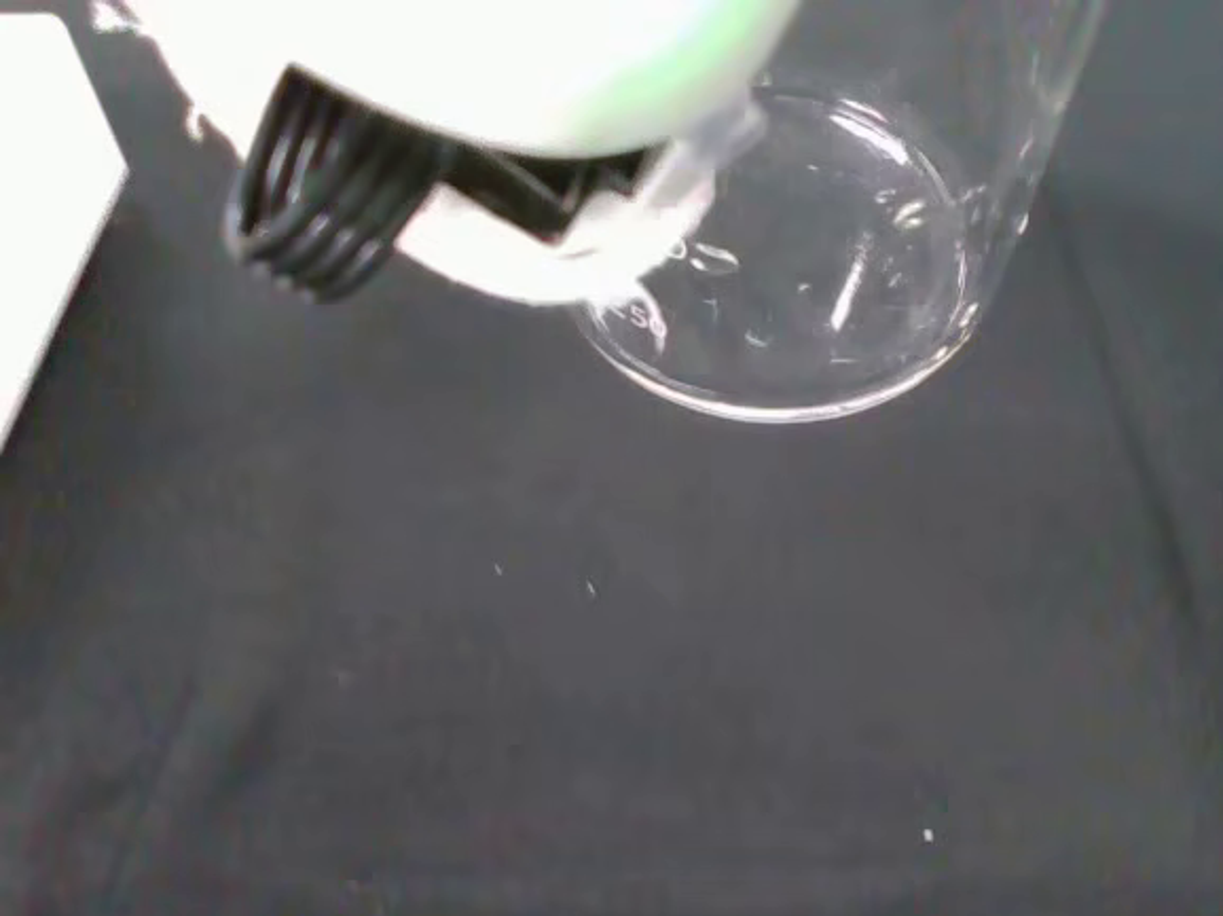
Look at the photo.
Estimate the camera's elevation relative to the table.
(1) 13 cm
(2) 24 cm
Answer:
(2) 24 cm
